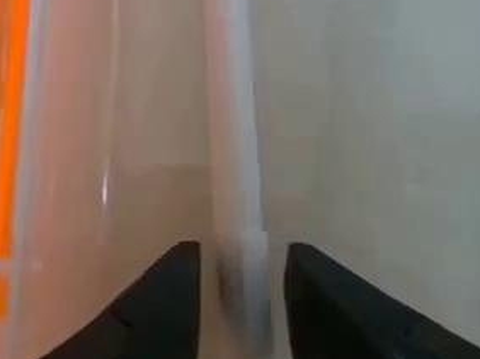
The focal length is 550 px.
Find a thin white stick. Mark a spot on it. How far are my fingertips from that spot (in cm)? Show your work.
Where the fingertips would meet: at (244, 272), depth ≈ 11.0 cm
Thin white stick: at (239, 281), depth ≈ 11.4 cm
Forward = object depth − fingertip depth = 11.4 − 11.0 = 0.4 cm
Right of the fingertips ≈ -0.1 cm
Down from the fingertips ≈ 0.3 cm
Straight-line distance = √(forward² + right² + down²) = √(0.4² + (-0.1)² + 0.3²) = 0.5 cm
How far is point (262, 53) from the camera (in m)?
0.12
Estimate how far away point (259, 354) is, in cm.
11.2
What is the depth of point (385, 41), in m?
0.12
